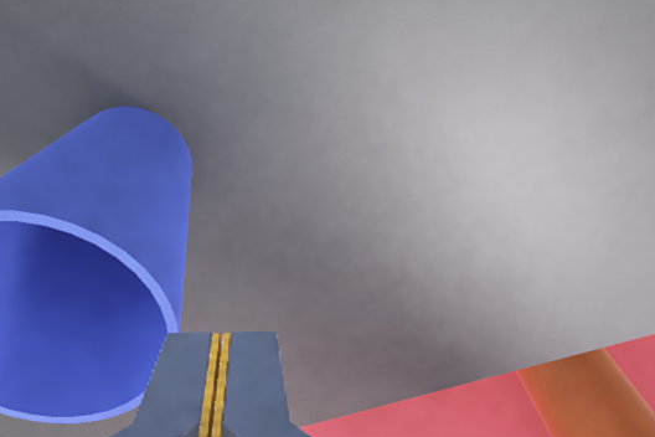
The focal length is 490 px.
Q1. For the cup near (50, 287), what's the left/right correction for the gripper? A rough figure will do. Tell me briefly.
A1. 8cm left.

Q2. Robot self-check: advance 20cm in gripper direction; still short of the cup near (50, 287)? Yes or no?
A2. No.

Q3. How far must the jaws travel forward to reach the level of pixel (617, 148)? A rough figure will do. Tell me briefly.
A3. 14cm forward.

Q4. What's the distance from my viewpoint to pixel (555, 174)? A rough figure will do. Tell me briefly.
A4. Roughly 24cm.

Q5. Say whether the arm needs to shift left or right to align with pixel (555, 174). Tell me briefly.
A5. Right, judging by the image.

